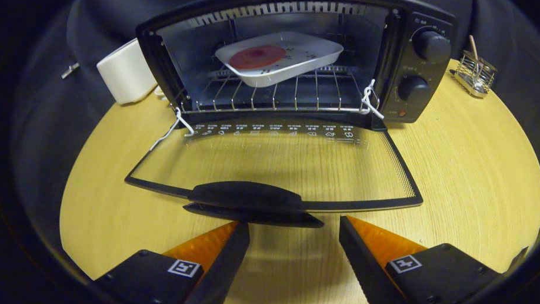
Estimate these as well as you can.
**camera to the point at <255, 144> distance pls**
Estimated at 25.0 centimeters.

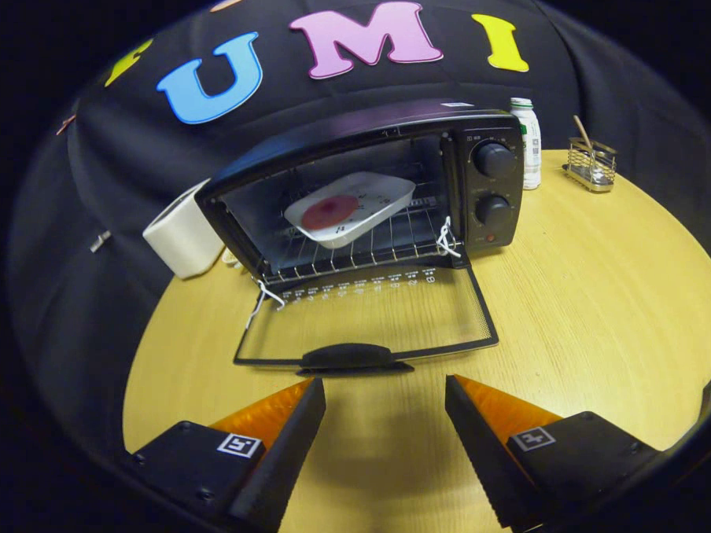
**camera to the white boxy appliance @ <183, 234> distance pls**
Estimated at 41.4 centimeters.

